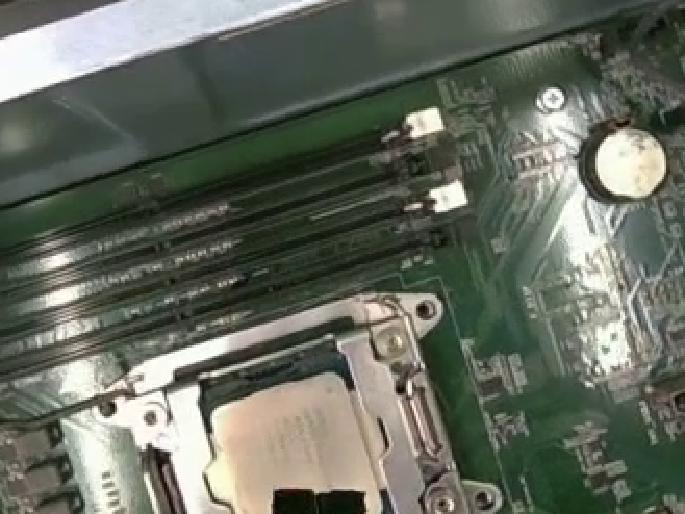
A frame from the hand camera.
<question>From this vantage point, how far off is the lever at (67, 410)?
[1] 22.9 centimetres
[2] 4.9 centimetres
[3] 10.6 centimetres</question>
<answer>[1]</answer>
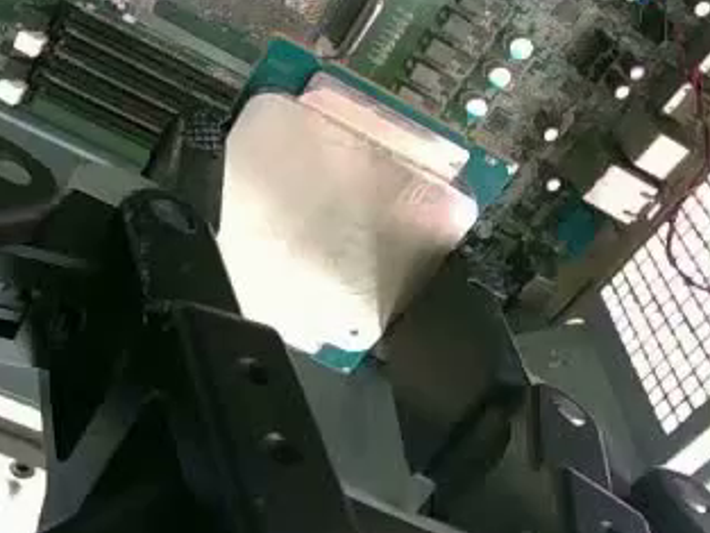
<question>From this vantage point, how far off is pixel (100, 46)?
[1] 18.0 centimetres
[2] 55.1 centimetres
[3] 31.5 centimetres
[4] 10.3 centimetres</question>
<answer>[3]</answer>
